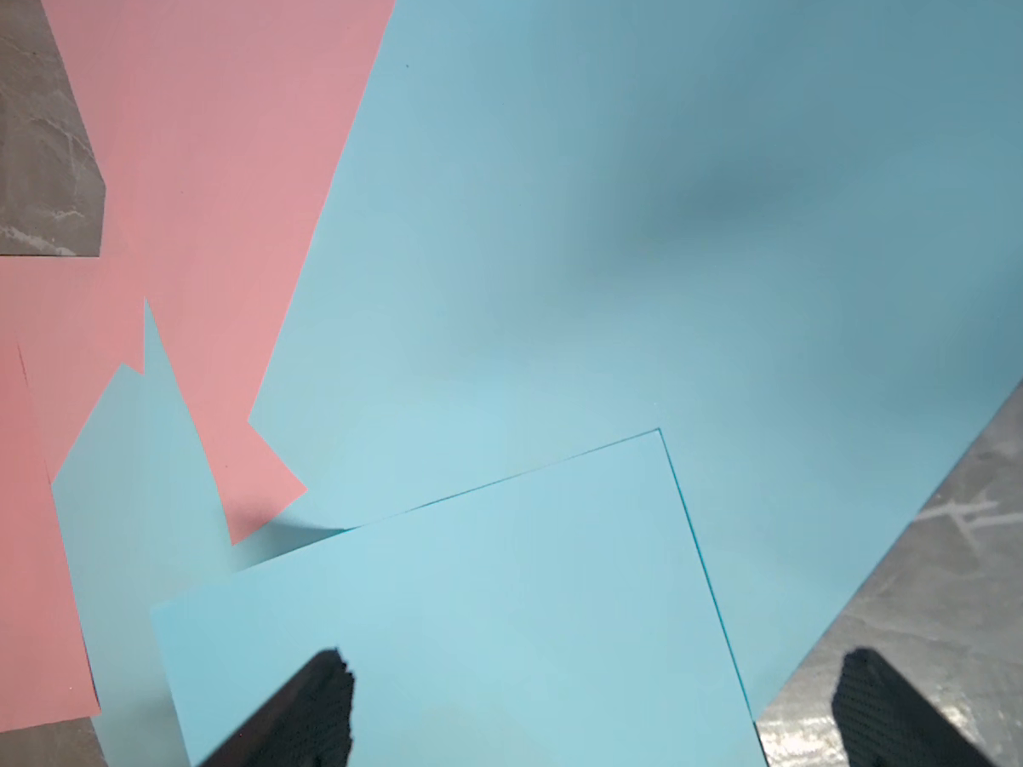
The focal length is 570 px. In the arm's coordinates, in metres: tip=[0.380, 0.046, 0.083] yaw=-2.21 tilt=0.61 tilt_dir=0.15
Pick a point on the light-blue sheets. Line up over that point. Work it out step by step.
Light-blue sheets: at (503, 651)
Spot straight below the gripper: (714, 538)
Gap right in the picture ≈ -0.071 m
Gap up in the picture ≈ -0.048 m
Picture right, in the arm's axes = (cos(yaw), sin(yaw)) = (cos(-2.21), sin(-2.21)) = (-0.597, -0.803)
Picture up, in the arm's axes = (-sin(yaw), cos(yaw)) = (0.803, -0.597)
Move = gap right * picture right + gap up * picture up = -0.071 * (-0.597, -0.803) + (-0.048) * (0.803, -0.597) = (0.004, 0.086) m
New position = tip + move = (0.380, 0.046) + (0.004, 0.086) = (0.384, 0.132) m
Length of the move = sqrt(0.004^2 + 0.086^2) = 0.086 m
Lined up before the move (within 0.02 m)? 0.086 >= 0.02, so no
